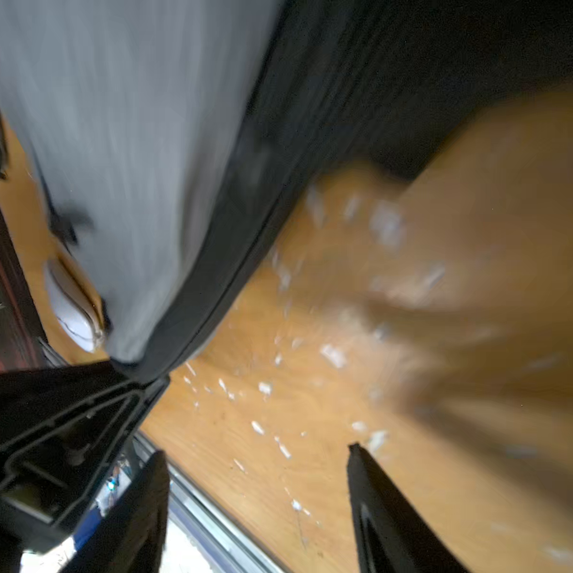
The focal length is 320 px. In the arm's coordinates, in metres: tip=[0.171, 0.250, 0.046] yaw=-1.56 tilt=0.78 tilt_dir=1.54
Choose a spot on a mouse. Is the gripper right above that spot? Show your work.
Mouse: pixel (76, 307)
Going straight down, the gripper lands at: (326, 392)
Offset right in the picture ~ -0.257 m
Offset up in the picture ~ -0.059 m, after correcting for the viewing angle (in raw pixels, the point is above the landing spot)
Picture right, in the arm's axes = (cos(yaw), sin(yaw)) = (cos(-1.56), sin(-1.56)) = (0.011, -1.000)
Picture up, in the arm's axes = (-sin(yaw), cos(yaw)) = (1.000, 0.011)
Move = offset right * picture right + offset up * picture up = -0.257 * (0.011, -1.000) + (-0.059) * (1.000, 0.011) = (-0.062, 0.256) m
Goal = tip + move = (0.171, 0.250) + (-0.062, 0.256) = (0.109, 0.506) m
Distance to move = sqrt((-0.062)**2 + 0.256**2) = 0.263 m
Lined up (within 0.02 m)? 0.263 >= 0.02, so no
